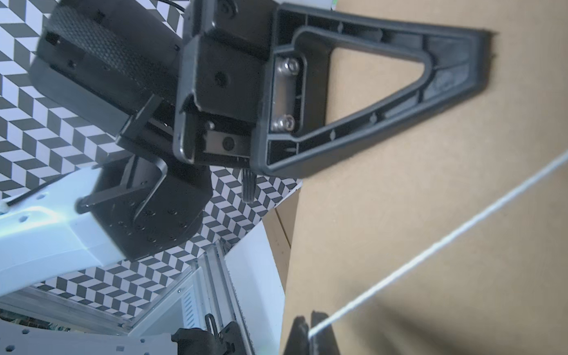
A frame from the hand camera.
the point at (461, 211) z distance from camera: 7.2 centimetres
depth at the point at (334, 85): 10.1 centimetres
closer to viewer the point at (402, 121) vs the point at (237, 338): the point at (402, 121)
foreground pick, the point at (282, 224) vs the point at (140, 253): the point at (140, 253)
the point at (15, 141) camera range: 45.0 centimetres
